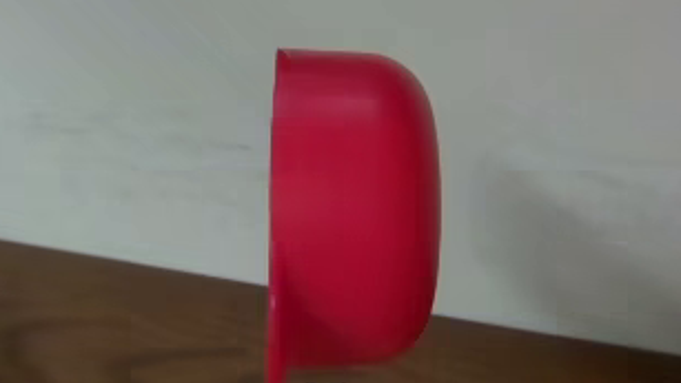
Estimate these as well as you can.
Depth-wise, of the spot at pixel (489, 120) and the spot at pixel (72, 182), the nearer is the spot at pixel (489, 120).
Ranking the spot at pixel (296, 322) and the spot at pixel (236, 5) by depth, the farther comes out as the spot at pixel (236, 5).
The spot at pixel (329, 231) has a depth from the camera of 99 mm.
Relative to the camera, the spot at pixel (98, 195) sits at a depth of 585 mm.
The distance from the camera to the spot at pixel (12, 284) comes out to 624 mm.
